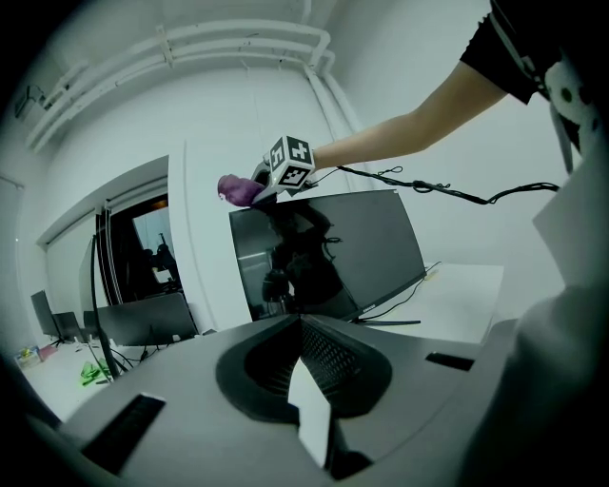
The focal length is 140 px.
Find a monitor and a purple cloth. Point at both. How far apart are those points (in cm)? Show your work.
Monitor: pixel (335, 256), depth ≈ 39.4 cm
Purple cloth: pixel (240, 191), depth ≈ 32.6 cm
Gap across the image ≈ 29.5 cm
Depth gap = 39.4 - 32.6 = 6.8 cm
Distance = √(gap across the image² + depth gap²) = √(29.5² + 6.8²) = 30.3 cm
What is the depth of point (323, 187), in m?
0.866
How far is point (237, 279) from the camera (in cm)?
68.6
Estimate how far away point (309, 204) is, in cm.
40.9
